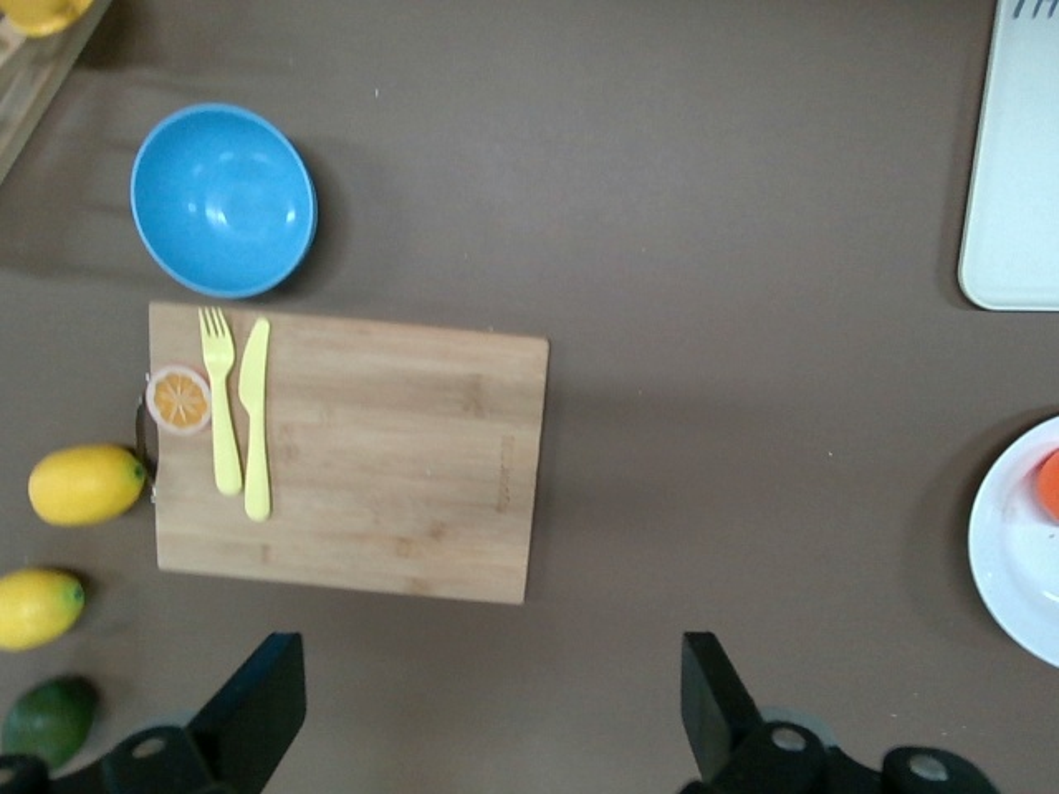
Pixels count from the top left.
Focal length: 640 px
1. Does the orange near 177,392 come in narrower than 10 cm? Return a boolean.
true
2. In the camera image, is the plate near 1013,538 up or down from the orange near 177,392?
down
3. For the plate near 1013,538, the stationary target, which direction must the cutting board near 402,430 be moved horizontally in the image?
right
4. Seen from the wrist camera, is moving the plate near 1013,538 toward the orange near 177,392 a move to the right or to the left?
left
